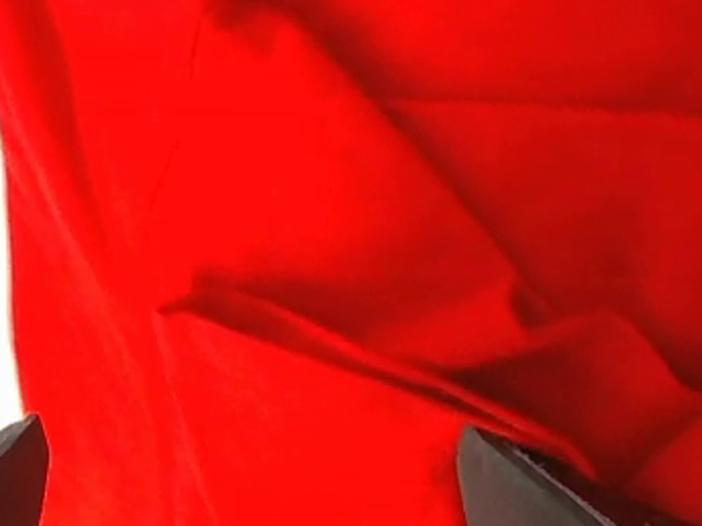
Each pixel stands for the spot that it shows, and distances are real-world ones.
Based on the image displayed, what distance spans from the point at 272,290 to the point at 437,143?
4.4 cm

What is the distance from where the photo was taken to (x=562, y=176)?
128 millimetres

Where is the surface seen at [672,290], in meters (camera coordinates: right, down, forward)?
(0.047, 0.004, 0.122)

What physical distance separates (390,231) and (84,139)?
0.082 metres

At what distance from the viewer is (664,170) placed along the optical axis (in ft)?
0.394

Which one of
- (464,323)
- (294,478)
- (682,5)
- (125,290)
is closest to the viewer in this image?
(682,5)

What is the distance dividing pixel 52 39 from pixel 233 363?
8.8cm

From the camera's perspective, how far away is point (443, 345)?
140mm

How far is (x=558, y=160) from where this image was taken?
0.420ft

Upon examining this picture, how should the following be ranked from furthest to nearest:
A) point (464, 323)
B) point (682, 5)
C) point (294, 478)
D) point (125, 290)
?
point (125, 290) → point (294, 478) → point (464, 323) → point (682, 5)

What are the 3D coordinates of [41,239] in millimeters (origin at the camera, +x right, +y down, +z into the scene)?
(-83, -6, 208)

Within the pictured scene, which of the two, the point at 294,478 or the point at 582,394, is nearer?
the point at 582,394

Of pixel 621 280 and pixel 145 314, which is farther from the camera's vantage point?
pixel 145 314

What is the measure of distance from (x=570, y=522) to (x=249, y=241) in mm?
84

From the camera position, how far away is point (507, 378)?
0.445 ft

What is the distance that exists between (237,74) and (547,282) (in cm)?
6.9

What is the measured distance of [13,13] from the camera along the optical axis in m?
0.186

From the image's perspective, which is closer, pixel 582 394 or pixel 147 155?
pixel 582 394

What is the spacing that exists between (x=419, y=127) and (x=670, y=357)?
54 mm

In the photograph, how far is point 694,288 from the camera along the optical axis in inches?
4.75

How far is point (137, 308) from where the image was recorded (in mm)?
180

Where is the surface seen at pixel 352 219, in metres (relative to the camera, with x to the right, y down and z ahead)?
(0.000, -0.008, 0.146)

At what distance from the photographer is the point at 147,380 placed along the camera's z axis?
0.189 meters
